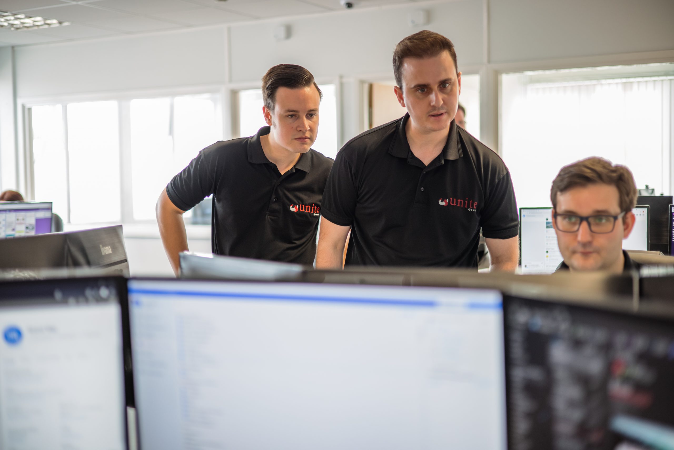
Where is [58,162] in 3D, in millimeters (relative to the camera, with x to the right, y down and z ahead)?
(-3159, -710, 6527)

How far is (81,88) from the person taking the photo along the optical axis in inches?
241

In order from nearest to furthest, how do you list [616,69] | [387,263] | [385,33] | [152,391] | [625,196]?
[152,391] → [625,196] → [387,263] → [385,33] → [616,69]

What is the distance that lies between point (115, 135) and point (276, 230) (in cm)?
464

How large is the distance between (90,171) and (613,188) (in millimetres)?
6059

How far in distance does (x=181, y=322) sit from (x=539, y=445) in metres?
0.52

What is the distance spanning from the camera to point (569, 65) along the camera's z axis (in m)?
4.32

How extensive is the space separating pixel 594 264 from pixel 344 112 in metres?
3.89

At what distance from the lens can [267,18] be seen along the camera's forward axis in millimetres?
5203

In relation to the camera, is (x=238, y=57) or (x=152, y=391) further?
(x=238, y=57)

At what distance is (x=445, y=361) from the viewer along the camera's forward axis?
744mm

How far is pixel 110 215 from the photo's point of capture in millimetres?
6270

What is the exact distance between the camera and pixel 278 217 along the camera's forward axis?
2.22m

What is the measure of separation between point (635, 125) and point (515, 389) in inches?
269

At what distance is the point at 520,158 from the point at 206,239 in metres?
3.83

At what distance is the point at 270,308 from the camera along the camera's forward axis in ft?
2.71

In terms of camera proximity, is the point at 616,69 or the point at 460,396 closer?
the point at 460,396

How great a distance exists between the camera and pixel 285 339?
0.83 meters

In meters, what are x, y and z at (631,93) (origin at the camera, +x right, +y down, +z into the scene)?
(3.38, -1.50, 6.59)

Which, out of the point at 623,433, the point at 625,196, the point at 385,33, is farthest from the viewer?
the point at 385,33

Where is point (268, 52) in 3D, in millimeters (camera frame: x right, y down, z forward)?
(-628, -1573, 5246)

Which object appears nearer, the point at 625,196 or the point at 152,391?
the point at 152,391

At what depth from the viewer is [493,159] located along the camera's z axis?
189 cm
